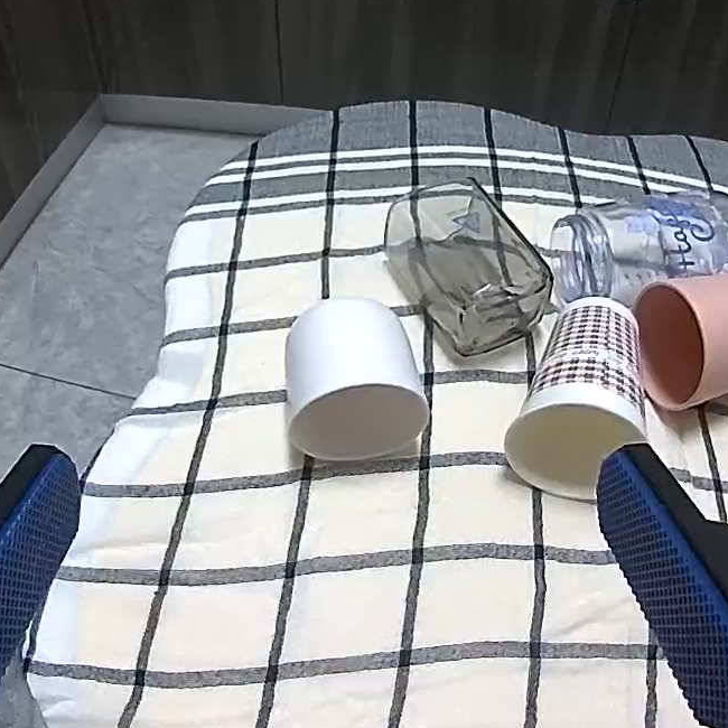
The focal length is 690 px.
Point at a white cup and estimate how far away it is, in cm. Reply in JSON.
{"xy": [355, 380], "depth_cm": 30.9}
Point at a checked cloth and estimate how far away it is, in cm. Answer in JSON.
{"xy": [403, 714], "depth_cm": 25.9}
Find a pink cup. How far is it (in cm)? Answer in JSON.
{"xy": [725, 338], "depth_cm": 32.8}
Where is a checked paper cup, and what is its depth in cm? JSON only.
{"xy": [579, 408], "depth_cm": 29.7}
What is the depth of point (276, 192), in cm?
50.6
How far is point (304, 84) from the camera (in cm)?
123.7
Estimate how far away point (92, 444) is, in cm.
90.3
